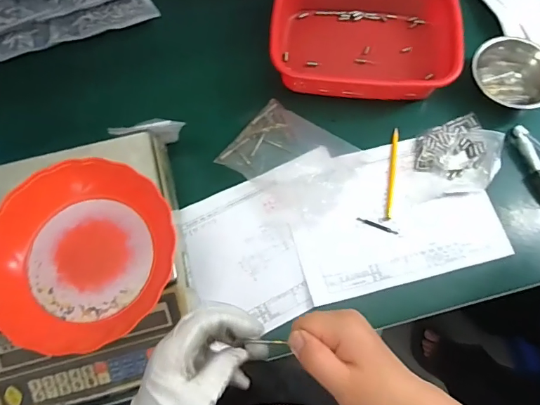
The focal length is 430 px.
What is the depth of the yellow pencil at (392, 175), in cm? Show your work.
Opposite edges: (396, 128), (387, 221)
True span across the line of sight ≈ 14.5 cm
Apparent span = √((396 - 387)² + (221 - 128)²) = 93 px
Depth = focal length × true span / apparent span = 430 × 14.5 / 93 = 67.0 cm
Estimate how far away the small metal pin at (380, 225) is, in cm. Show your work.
Opposite edges: (357, 218), (398, 233)
True span across the line of sight ≈ 6.6 cm
Apparent span = √((398 - 357)² + (233 - 218)²) = 44 px
Depth = focal length × true span / apparent span = 430 × 6.6 / 44 = 64.5 cm
